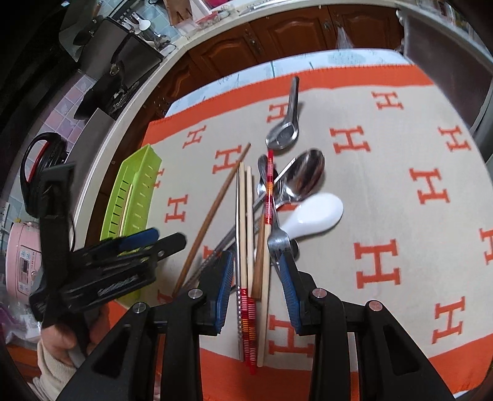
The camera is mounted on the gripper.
**Can you tell how far the white ceramic spoon at (315, 216) is from the camera?
A: 12 inches B: 7 inches**
B

**Confirm or deny: the white ceramic spoon at (315, 216) is wider than 3.6 inches.
A: No B: Yes**
A

**What depth does the camera see the cloth at (401, 191) at?
A: 2 inches B: 4 inches C: 6 inches**
C

**Ranking the red-banded chopstick at (270, 188) and the fork at (278, 240) by distance from the camera, which comes out farther?
A: the red-banded chopstick B: the fork**
A

**What's the range from the camera to the metal soup spoon at (284, 129)?
A: 3 inches B: 4 inches C: 9 inches D: 6 inches**
C

